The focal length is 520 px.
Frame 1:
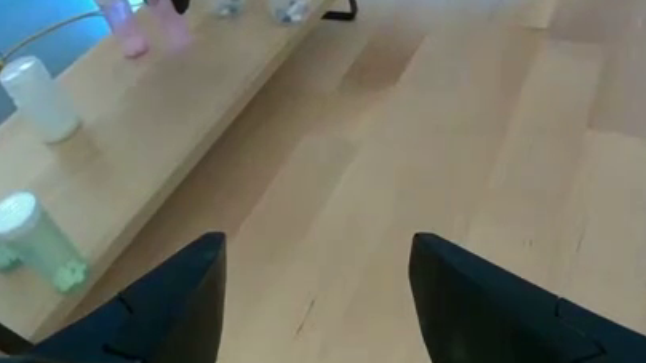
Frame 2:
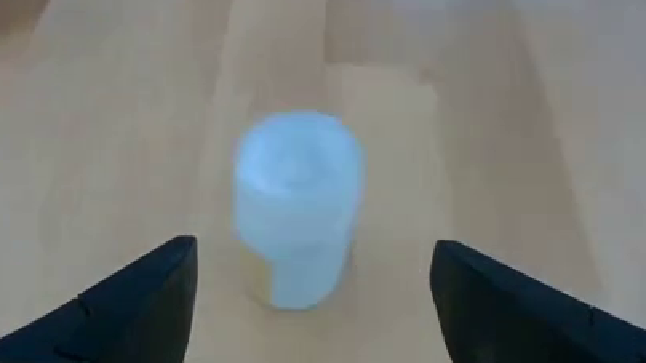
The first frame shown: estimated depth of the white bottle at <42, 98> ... 15 inches
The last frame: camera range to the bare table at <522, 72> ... 9 inches
